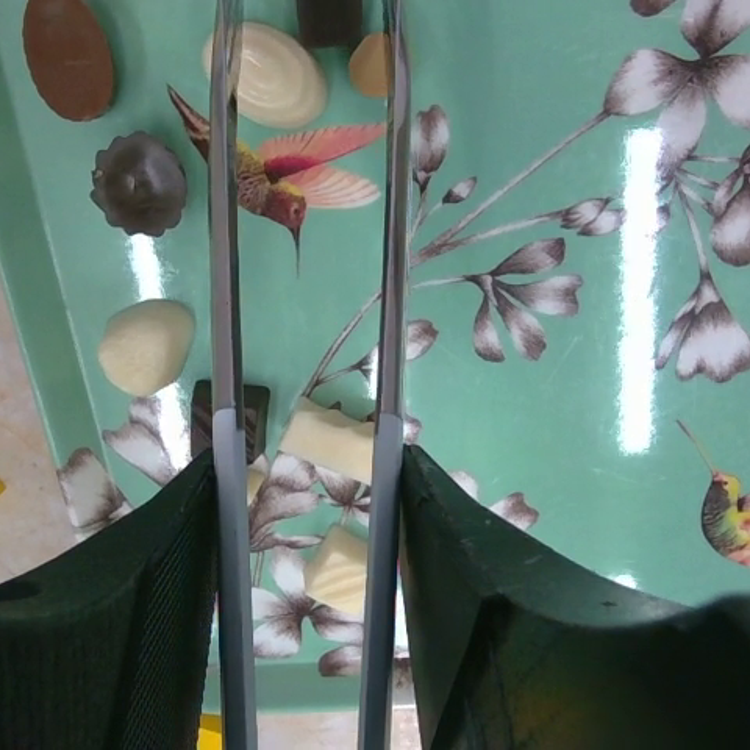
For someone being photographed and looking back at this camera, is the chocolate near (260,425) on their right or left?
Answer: right
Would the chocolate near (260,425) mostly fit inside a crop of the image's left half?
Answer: yes
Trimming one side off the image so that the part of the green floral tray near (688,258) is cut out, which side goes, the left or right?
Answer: right
